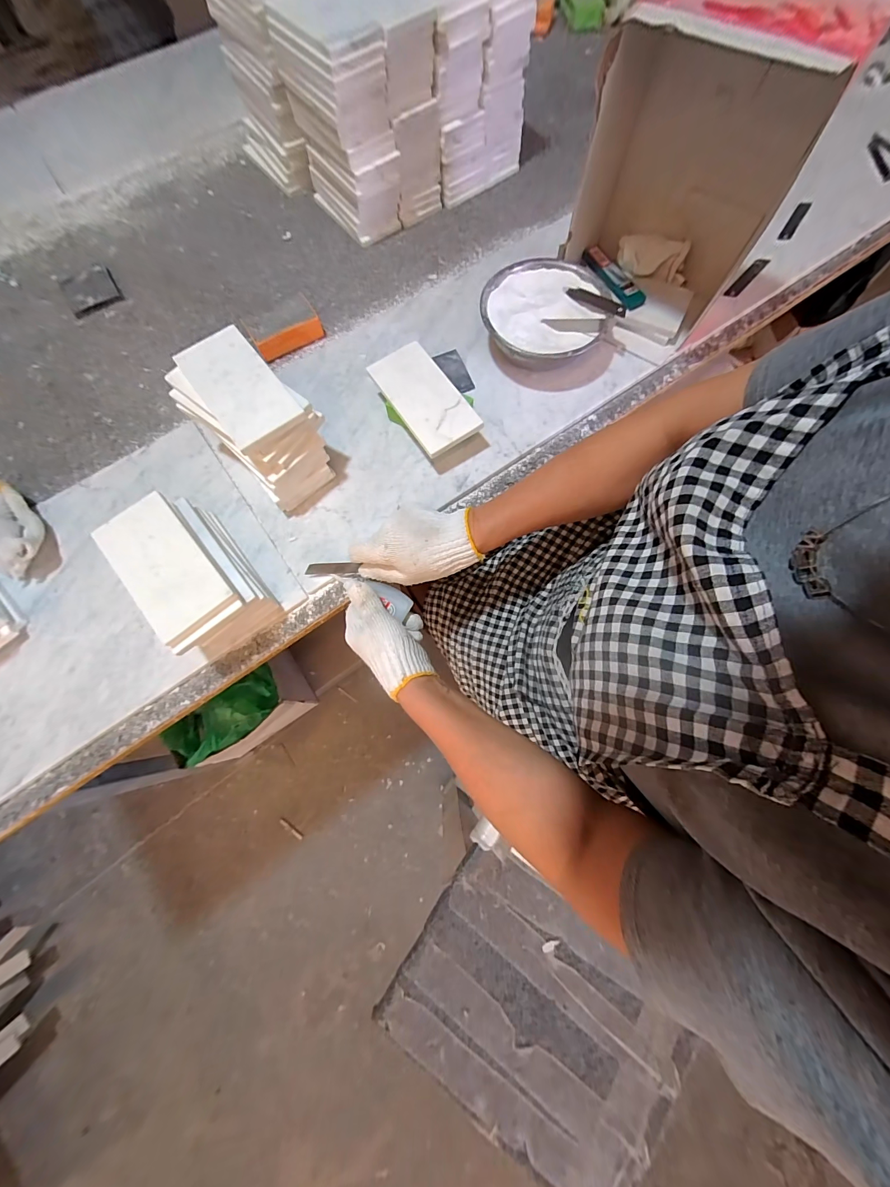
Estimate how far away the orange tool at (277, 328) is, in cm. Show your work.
Edge pixels: (251, 342), (316, 312)
Real span across the view ≈ 10.1 cm
Apparent span = √((316 - 251)² + (342 - 312)²) = 72 px
Focal length ≈ 380 px
Depth = focal length × real span / apparent span = 380 × 10.1 / 72 = 53.3 cm
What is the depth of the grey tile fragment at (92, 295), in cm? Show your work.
Edge pixels: (66, 302), (116, 280)
Real span across the view ≈ 8.3 cm
Apparent span = √((116 - 66)² + (302 - 280)²) = 55 px
Depth = focal length × real span / apparent span = 380 × 8.3 / 55 = 57.3 cm
